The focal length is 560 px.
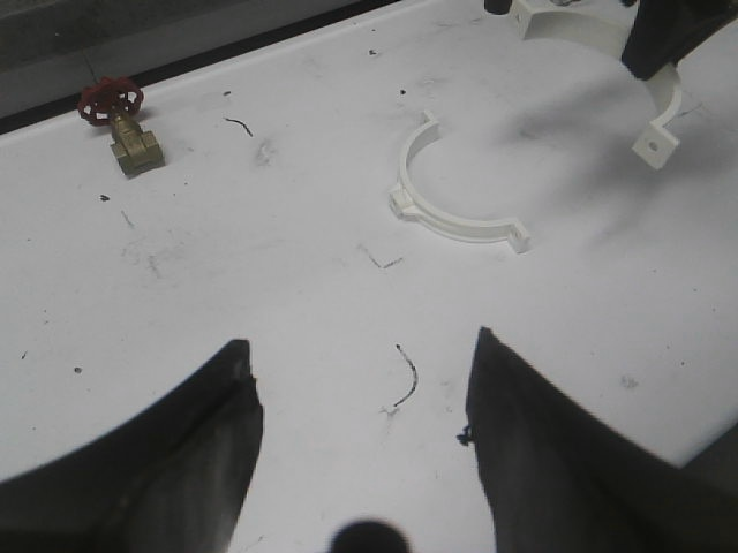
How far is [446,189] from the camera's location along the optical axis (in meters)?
0.454

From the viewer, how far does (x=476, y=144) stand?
484 millimetres

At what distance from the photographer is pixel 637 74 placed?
0.367 meters

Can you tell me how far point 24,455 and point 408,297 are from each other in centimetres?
25.2

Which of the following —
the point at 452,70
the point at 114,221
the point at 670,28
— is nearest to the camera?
the point at 670,28

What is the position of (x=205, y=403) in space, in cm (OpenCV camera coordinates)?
(-2.6, 2.4, 9.1)

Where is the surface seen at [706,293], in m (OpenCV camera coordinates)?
(0.237, 0.030, 0.401)

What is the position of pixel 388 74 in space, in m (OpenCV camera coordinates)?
(0.017, -0.167, 0.536)

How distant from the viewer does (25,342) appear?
0.372 metres

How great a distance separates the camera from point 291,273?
406 mm

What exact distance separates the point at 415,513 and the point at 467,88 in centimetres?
37.0

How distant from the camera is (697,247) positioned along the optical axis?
42.5cm

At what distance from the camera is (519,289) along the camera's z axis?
40.1 cm

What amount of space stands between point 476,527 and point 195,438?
27.4cm

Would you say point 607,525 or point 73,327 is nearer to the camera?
point 607,525

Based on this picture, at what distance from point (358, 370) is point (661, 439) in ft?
0.613

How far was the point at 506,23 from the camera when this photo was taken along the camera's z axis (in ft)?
1.924

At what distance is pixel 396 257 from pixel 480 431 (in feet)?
0.988

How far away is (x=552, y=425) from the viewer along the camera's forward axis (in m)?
0.085

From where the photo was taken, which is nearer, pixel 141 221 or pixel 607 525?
pixel 607 525

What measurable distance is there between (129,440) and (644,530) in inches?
2.55

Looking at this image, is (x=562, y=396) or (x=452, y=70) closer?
(x=562, y=396)

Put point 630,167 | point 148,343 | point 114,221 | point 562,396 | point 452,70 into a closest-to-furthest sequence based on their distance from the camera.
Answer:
point 562,396
point 148,343
point 114,221
point 630,167
point 452,70
